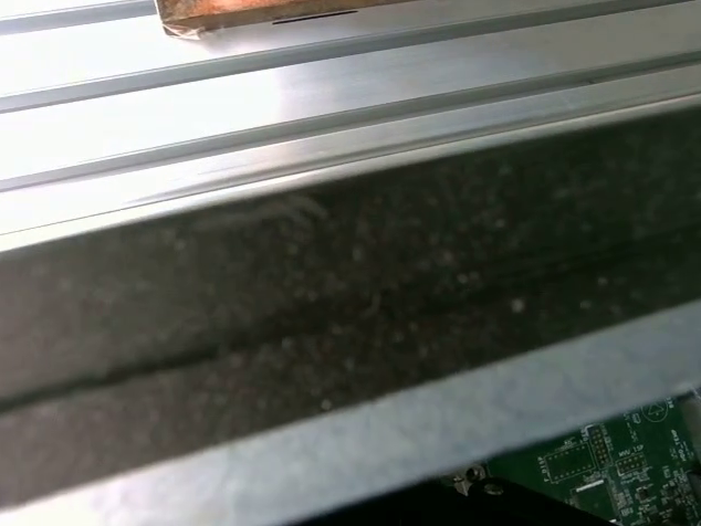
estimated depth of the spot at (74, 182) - 0.195 metres.
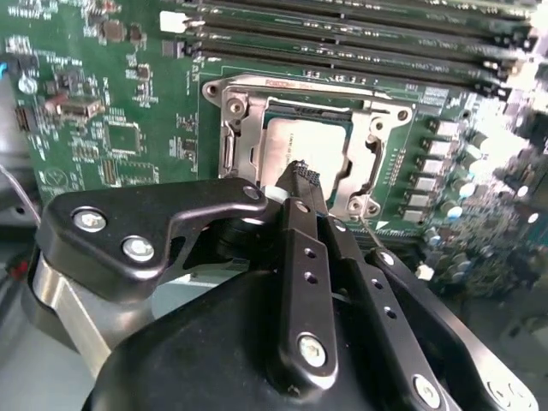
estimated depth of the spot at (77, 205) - 0.073 metres.
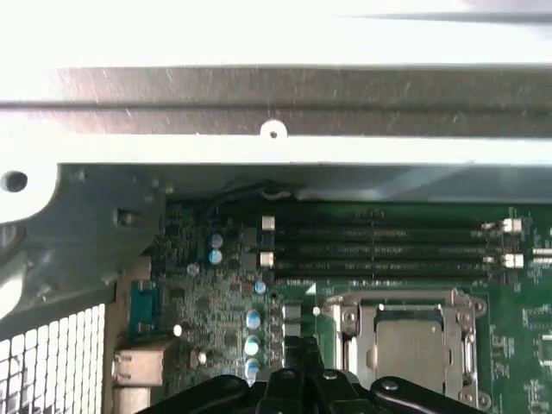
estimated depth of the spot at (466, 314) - 0.201 metres.
